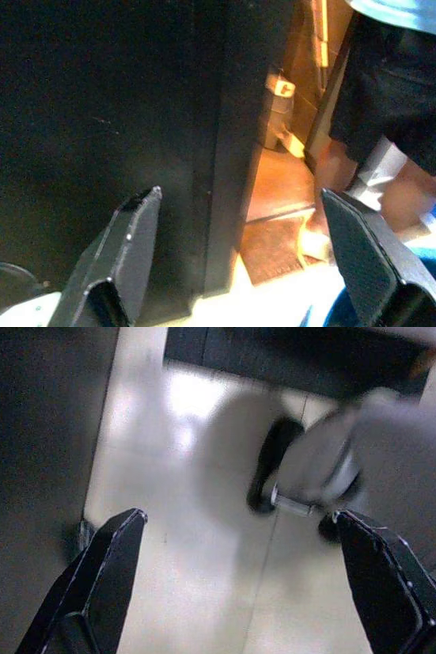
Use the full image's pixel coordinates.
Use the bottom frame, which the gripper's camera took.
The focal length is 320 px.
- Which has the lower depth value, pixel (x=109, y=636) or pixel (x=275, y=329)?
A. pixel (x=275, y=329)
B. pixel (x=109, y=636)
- B.
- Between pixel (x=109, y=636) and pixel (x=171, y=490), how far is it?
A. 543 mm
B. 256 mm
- A.
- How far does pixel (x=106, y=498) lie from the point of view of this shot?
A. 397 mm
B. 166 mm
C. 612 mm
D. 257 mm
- C.
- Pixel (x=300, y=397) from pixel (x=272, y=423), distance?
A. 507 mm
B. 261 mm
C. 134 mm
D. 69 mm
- D.
